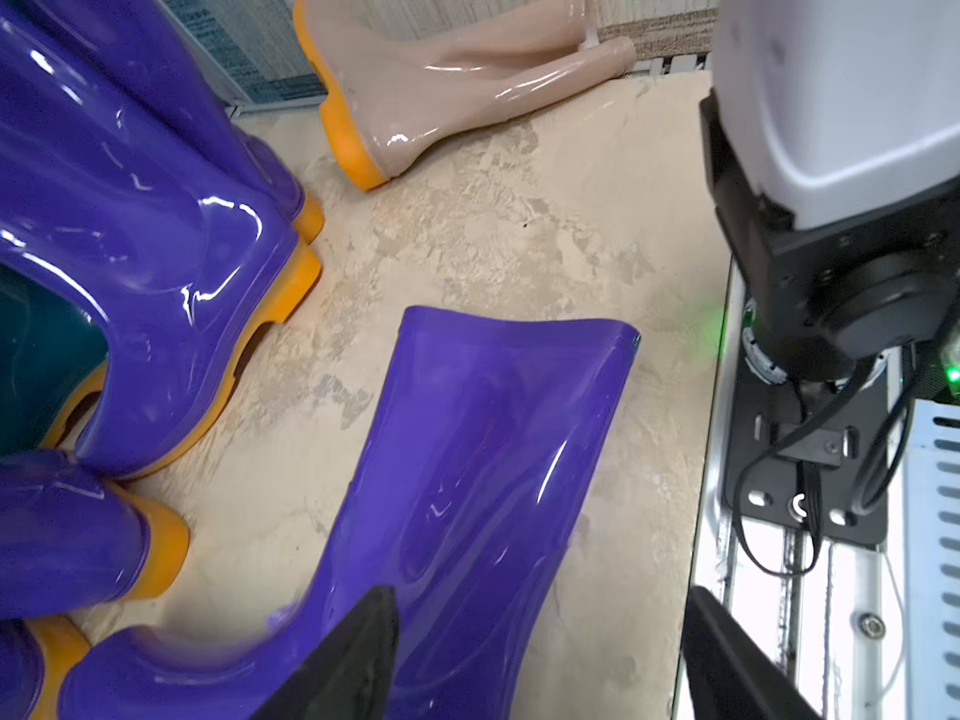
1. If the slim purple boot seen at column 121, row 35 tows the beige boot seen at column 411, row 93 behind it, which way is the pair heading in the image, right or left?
Left.
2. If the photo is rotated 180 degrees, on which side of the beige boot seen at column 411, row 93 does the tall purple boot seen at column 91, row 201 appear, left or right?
Right.
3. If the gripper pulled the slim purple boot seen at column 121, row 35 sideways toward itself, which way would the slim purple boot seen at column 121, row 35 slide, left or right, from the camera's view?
Right.
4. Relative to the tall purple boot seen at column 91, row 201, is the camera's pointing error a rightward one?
Yes.
